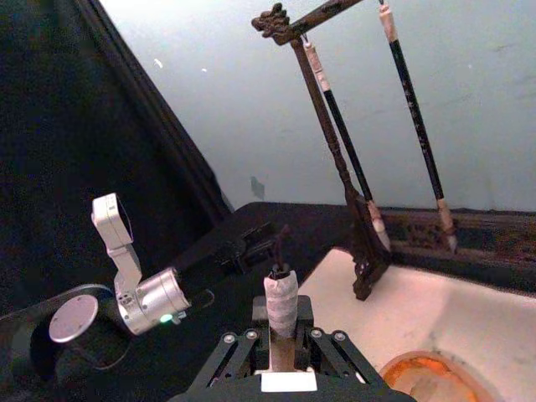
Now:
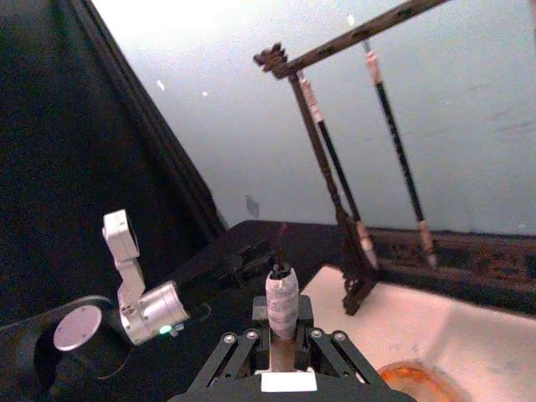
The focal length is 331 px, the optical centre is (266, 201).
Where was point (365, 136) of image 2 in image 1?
[376, 109]
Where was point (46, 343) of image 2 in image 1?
[42, 334]
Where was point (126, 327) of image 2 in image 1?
[125, 316]
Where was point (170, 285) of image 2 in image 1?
[169, 272]
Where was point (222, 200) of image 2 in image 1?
[226, 182]
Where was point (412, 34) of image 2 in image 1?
out of view
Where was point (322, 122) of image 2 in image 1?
[328, 91]
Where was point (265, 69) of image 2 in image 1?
[264, 35]
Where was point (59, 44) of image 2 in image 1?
[50, 21]
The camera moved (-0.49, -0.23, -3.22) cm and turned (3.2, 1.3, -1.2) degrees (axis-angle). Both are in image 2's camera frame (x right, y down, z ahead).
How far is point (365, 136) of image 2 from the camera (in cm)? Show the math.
In image 1: (376, 109)
Lens distortion: small
Corrected for the turn = (376, 109) rotated by (-3.2, -1.3, 1.2) degrees = (368, 131)
Shift in y = 131 - 136 = -5 px, too small to triangulate
Depth by eye ≈ 55.9 cm
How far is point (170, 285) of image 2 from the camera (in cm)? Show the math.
In image 1: (169, 272)
Lens distortion: small
Corrected for the turn = (169, 272) rotated by (-3.2, -1.3, 1.2) degrees = (158, 290)
Shift in x = 158 - 170 = -12 px
Pixels from centre = 158 - 266 = -108 px
Depth = (focal length × move right - pixels from centre × move ahead) / shift = (331 × (-0.49) - (-108) × (-3.22)) / (-12) = (-162.19 - 347.76) / (-12) = -509.95 / (-12) = 42.5 cm
